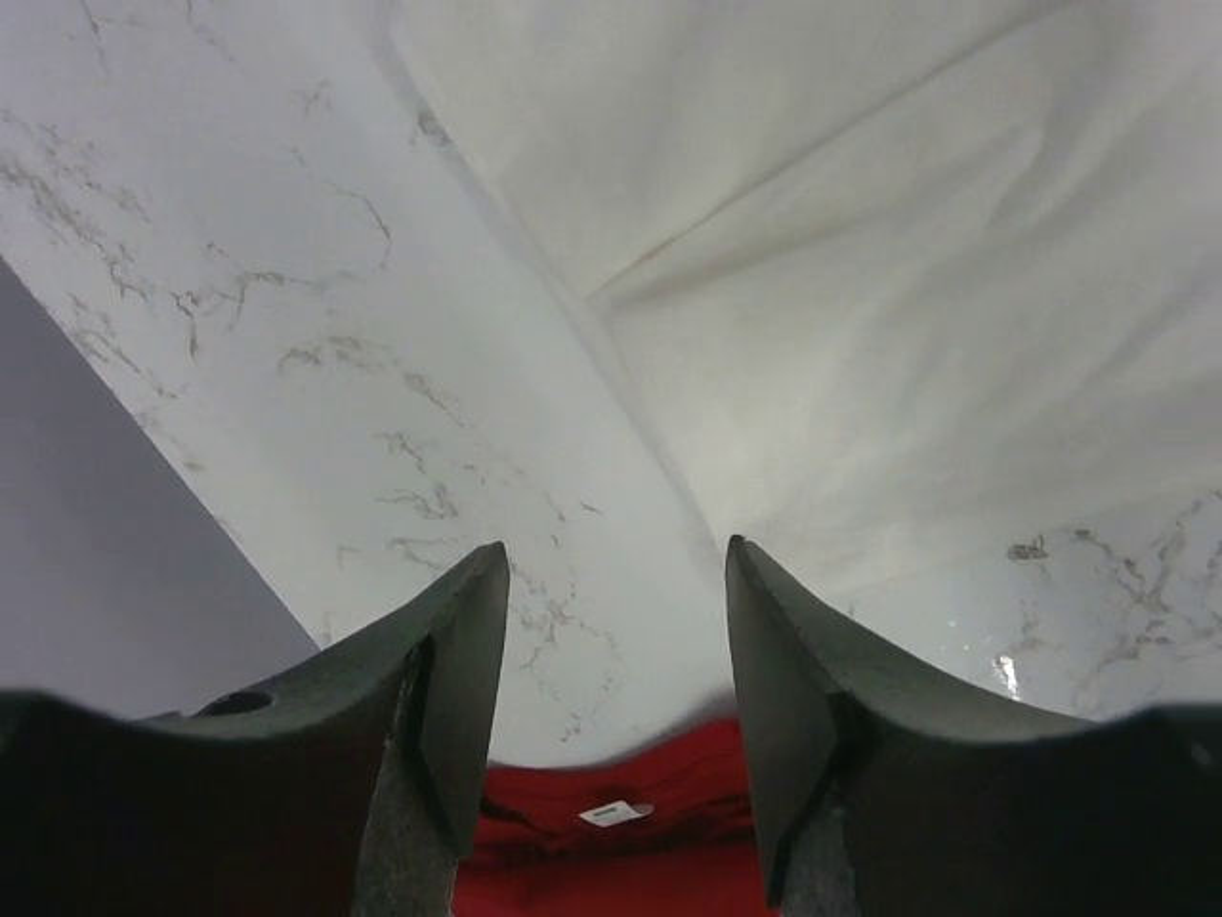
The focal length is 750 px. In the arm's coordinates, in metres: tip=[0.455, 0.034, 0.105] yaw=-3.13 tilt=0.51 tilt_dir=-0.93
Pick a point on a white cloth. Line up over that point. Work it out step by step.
White cloth: at (892, 247)
Where the gripper would land: (712, 393)
Gap right in the image ≈ 0.046 m
Gap up in the image ≈ 0.046 m
Image right, in the arm's axes = (cos(yaw), sin(yaw)) = (cos(-3.13), sin(-3.13)) = (-1.000, -0.012)
Image up, in the arm's axes = (-sin(yaw), cos(yaw)) = (0.012, -1.000)
Move = gap right · image right + gap up · image up = 0.046 · (-1.000, -0.012) + 0.046 · (0.012, -1.000) = (-0.045, -0.047) m
Target = tip + move = (0.455, 0.034) + (-0.045, -0.047) = (0.410, -0.013) m
Length of the move = √((-0.045)² + (-0.047)²) = 0.065 m
Lined up before moving (within 0.02 m)? 0.065 ≥ 0.02, so no
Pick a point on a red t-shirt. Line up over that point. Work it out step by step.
Red t-shirt: at (680, 860)
Where the gripper would land: (712, 393)
Gap right in the image ≈ -0.001 m
Gap up in the image ≈ -0.205 m
Image right, in the arm's axes = (cos(yaw), sin(yaw)) = (cos(-3.13), sin(-3.13)) = (-1.000, -0.012)
Image up, in the arm's axes = (-sin(yaw), cos(yaw)) = (0.012, -1.000)
Move = gap right · image right + gap up · image up = -0.001 · (-1.000, -0.012) + (-0.205) · (0.012, -1.000) = (-0.001, 0.205) m
Target = tip + move = (0.455, 0.034) + (-0.001, 0.205) = (0.454, 0.239) m
Length of the move = √((-0.001)² + 0.205²) = 0.205 m
Lined up before moving (within 0.02 m)? 0.205 ≥ 0.02, so no
